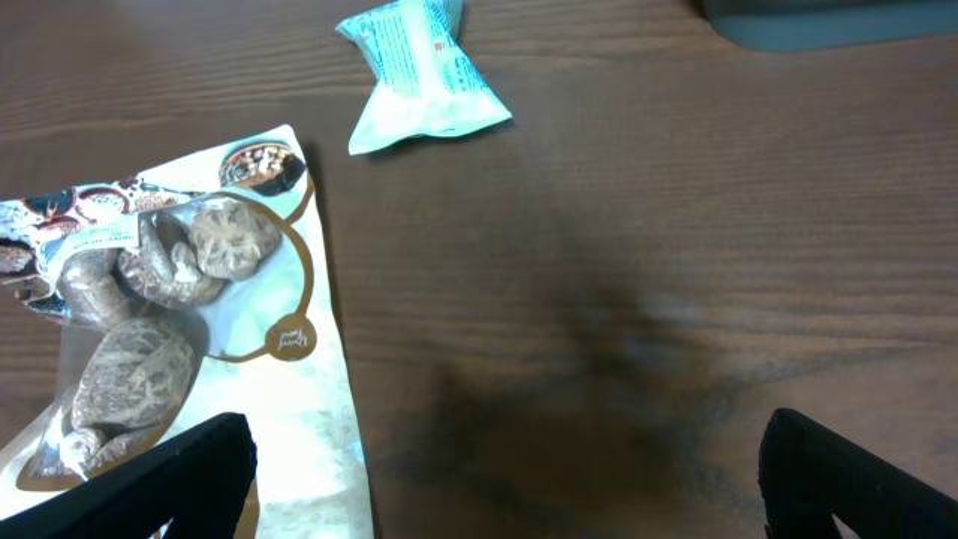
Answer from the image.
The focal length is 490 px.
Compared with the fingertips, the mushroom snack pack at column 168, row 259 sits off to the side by 14.5 centimeters left.
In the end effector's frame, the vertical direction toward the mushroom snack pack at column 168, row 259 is down.
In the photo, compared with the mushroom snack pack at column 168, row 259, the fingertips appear lower.
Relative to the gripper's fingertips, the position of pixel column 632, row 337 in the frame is higher.
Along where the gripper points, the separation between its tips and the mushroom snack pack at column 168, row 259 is 13.1 centimeters.
